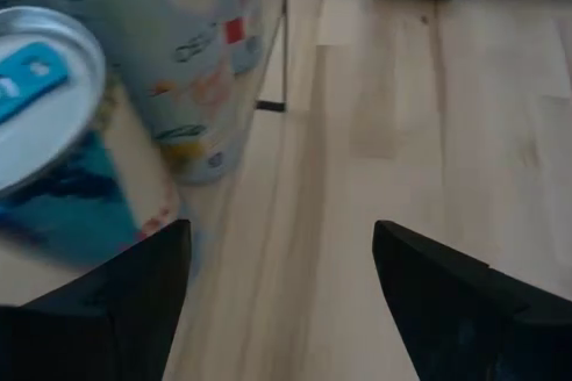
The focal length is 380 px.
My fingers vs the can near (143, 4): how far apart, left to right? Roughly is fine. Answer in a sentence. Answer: The off-center distance of the can near (143, 4) from the gripper centerline is 4 cm to the left.
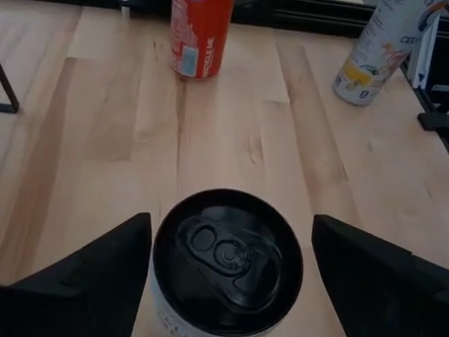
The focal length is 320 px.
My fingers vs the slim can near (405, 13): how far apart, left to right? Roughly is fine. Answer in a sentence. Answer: The off-center distance of the slim can near (405, 13) from the gripper centerline is 18 cm to the right.
